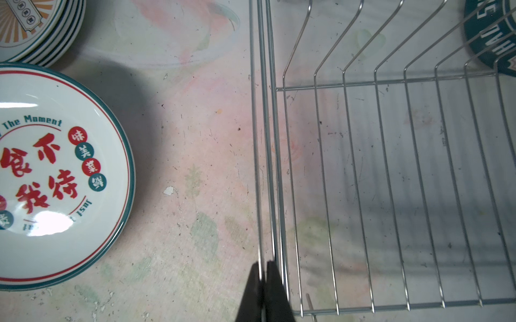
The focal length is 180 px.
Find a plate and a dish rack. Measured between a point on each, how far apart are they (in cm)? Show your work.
Plate: pixel (67, 164), depth: about 20.3 cm
Dish rack: pixel (398, 193), depth: about 19.3 cm
Offset in the image plane: about 36.5 cm
Depth offset = 20.3 - 19.3 = 1.0 cm
Total distance = sqrt(offset in the image plane^2 + depth offset^2) = sqrt(36.5^2 + 1.0^2) = 36.5 cm
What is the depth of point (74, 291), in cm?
20.7
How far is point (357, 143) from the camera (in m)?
0.203
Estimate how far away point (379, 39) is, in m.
0.215
